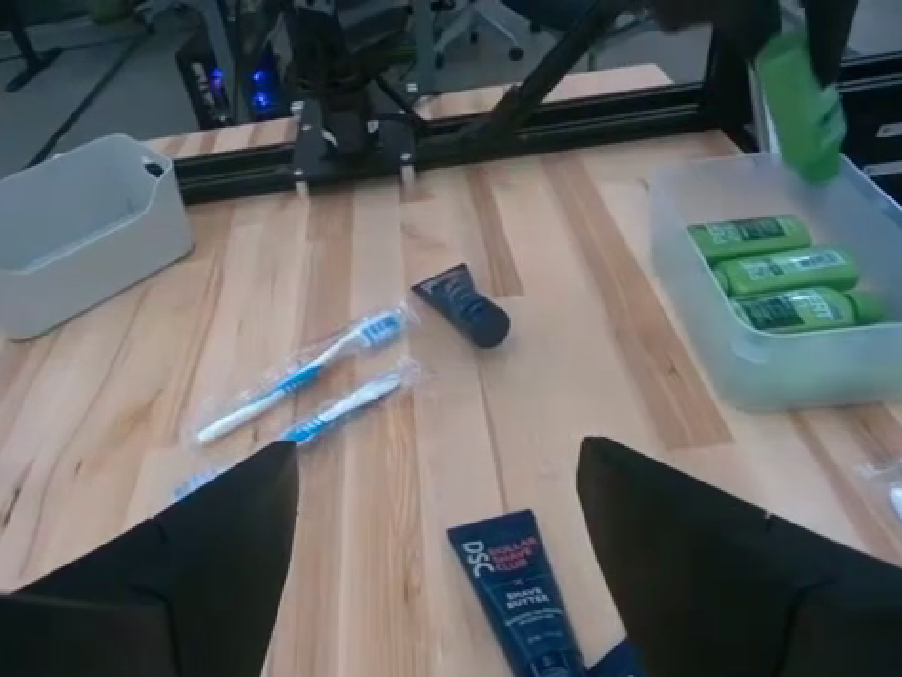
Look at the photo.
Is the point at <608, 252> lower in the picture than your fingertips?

No.

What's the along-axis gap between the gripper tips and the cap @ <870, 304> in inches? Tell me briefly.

Roughly 10.4 in ahead of the tips.

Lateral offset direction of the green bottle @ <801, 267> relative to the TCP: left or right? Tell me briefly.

Right!

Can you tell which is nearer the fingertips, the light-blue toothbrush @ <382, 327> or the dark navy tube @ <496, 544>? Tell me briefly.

Should be the dark navy tube.

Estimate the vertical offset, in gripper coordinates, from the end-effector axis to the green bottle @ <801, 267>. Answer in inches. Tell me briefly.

Move 1.2 in down.

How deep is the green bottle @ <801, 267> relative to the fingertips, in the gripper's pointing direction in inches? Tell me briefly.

Around 11.6 in to go.

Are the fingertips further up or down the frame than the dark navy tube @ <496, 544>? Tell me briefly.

In the frame, the fingertips appear further up.

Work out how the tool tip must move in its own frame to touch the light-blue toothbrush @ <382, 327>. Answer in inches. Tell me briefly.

Go 0.6 in left, 3.2 in down and 12.9 in forward.

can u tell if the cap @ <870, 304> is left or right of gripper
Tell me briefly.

From what I can see, right.

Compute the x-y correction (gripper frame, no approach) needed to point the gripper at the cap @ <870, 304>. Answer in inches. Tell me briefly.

Move 11.1 in right and 1.8 in down.

